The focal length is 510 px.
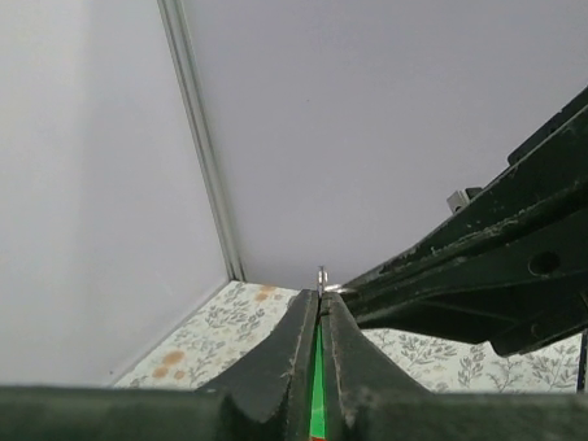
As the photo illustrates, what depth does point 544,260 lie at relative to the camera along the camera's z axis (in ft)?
0.525

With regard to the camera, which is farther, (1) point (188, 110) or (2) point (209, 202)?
(2) point (209, 202)

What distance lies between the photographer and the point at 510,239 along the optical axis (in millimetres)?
167

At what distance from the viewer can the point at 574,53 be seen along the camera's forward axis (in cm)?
67.6

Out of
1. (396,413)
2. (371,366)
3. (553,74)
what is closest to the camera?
(396,413)

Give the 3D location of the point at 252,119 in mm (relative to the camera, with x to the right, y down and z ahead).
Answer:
(-78, -193, 985)

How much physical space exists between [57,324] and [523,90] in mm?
797

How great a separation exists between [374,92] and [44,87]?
505 millimetres

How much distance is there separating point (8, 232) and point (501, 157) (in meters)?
0.742

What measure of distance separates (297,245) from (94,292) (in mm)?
404

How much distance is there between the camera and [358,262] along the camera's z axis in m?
1.005

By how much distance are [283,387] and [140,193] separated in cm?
90.4

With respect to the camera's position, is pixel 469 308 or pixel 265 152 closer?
pixel 469 308

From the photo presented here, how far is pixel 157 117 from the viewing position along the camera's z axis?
3.144ft

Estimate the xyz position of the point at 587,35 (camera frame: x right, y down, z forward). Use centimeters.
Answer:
(39.5, -25.0, 66.0)

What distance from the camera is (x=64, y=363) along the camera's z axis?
2.689 ft

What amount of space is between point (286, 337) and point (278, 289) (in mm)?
967

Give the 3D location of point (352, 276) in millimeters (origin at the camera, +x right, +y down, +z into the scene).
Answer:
(121, 116, 1031)

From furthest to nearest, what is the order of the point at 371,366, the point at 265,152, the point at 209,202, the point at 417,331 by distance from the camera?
the point at 209,202
the point at 265,152
the point at 417,331
the point at 371,366

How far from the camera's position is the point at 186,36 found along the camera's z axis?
3.182ft

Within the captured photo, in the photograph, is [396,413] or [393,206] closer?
[396,413]

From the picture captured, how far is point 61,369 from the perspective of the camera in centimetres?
81.8

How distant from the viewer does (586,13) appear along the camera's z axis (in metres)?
0.650
